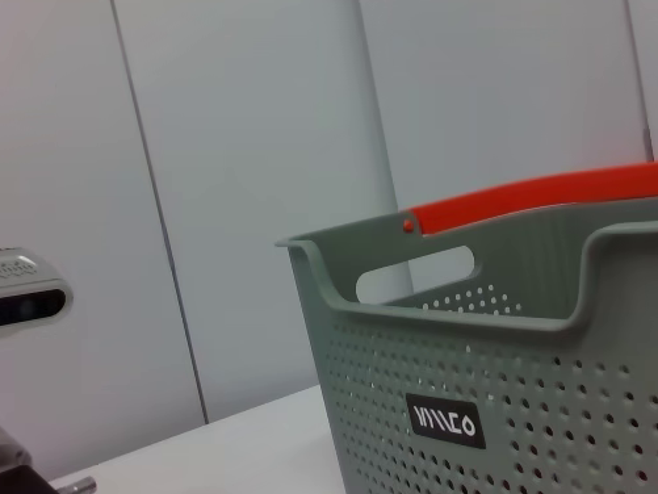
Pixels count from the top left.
the depth at point x=213, y=380? around 88.1 cm
How much more distant from the viewpoint is point x=343, y=93 than point x=29, y=426? around 13.0 cm
When you look at this picture and think about how far things are from the camera, which would you say is nearer, point x=411, y=276 or point x=117, y=279? point x=117, y=279
Which lies at a shorter distance from the camera: point x=515, y=252 or point x=631, y=259? point x=631, y=259
What's the length of the vector from point x=213, y=380 to point x=631, y=259? around 66.0 cm
Estimate the real-world distance between point x=117, y=279 and point x=515, y=252. around 42.5 cm
